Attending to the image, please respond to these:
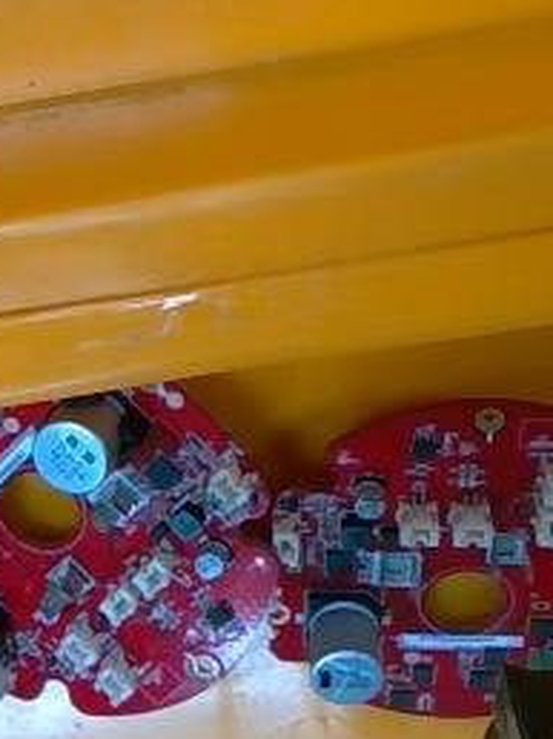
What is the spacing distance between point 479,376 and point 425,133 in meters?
0.09

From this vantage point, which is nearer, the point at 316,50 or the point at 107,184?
the point at 107,184

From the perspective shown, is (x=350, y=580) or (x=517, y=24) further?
(x=350, y=580)

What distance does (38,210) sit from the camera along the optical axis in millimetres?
169

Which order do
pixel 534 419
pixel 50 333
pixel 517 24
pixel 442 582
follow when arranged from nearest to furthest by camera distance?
pixel 50 333, pixel 517 24, pixel 534 419, pixel 442 582

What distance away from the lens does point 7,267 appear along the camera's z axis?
0.17 metres

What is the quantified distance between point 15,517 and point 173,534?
0.04m

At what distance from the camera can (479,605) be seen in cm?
26.9

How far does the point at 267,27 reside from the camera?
0.21m

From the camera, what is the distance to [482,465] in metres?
0.25

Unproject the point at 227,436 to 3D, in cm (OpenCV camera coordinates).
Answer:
(-1.0, 1.3, 23.5)

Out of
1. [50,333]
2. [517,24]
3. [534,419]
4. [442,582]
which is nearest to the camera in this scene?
[50,333]

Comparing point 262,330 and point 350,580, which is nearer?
point 262,330

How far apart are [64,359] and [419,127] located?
0.07 meters

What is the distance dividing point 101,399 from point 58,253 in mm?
67

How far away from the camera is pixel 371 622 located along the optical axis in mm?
258

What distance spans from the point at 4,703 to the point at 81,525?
6.3cm

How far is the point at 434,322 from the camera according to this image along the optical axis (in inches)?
6.82

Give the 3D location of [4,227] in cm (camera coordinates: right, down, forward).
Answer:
(-4.1, -2.1, 16.7)

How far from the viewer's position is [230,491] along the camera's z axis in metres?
0.24

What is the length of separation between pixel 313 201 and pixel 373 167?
0.033ft

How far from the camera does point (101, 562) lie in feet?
0.83

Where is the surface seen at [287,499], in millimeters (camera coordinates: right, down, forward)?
(2, 27, 250)
